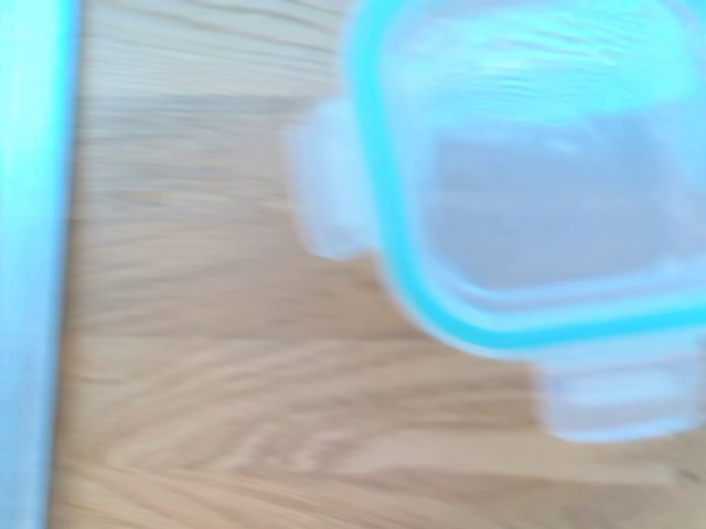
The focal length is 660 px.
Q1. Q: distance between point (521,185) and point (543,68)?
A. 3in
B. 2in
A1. B

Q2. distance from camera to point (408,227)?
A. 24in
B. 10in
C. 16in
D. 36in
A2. B

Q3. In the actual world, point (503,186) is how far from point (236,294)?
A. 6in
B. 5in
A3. B

